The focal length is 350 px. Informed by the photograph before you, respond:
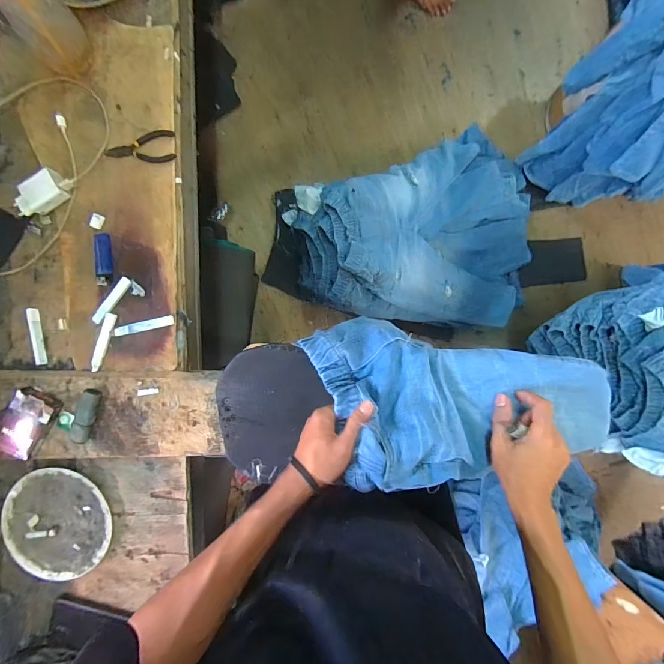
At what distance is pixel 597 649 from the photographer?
34.2 cm

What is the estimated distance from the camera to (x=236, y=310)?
1.237 m

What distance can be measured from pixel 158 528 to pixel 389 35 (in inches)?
66.34

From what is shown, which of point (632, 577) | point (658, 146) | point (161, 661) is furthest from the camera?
point (632, 577)

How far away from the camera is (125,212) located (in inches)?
21.64

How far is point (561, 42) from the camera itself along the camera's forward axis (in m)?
1.258

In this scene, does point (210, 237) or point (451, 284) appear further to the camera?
point (210, 237)

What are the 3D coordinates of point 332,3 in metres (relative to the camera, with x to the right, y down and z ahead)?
(0.001, -1.274, 1.353)

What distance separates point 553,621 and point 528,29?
1.737 m

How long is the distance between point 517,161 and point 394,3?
769 millimetres

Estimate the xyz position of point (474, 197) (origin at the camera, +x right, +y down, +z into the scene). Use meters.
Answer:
(0.458, -0.433, 1.120)

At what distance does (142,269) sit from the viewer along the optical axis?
0.549 metres

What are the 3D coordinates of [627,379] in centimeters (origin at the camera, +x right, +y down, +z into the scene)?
(66.1, 10.6, 78.2)

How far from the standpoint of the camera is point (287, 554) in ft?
1.320

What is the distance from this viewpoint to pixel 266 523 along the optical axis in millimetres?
384

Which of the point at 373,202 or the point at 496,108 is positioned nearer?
the point at 373,202

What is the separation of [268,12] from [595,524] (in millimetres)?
2206

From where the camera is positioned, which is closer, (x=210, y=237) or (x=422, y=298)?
(x=422, y=298)

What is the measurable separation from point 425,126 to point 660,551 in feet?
5.593

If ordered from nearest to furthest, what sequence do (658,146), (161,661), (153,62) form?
(161,661) → (153,62) → (658,146)

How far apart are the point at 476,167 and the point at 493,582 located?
124.0 cm

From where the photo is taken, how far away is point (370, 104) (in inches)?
51.85

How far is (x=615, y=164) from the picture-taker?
3.214 ft
